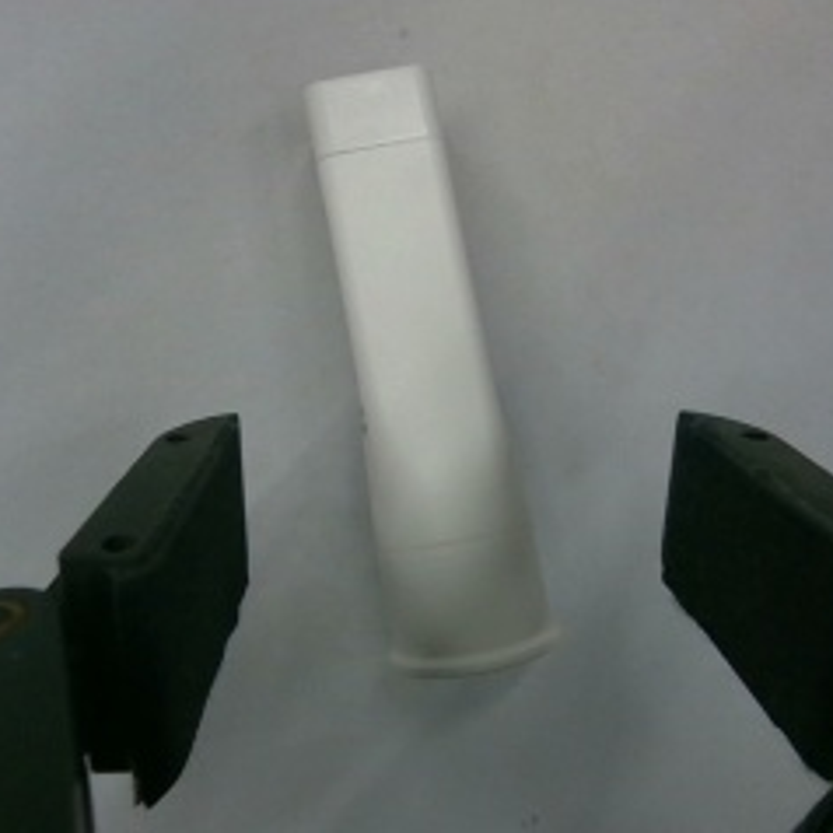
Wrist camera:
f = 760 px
Physically, the white tube at pixel [435, 397] is about 89 millimetres in length.
The width of the white tube at pixel [435, 397] is 19 millimetres.
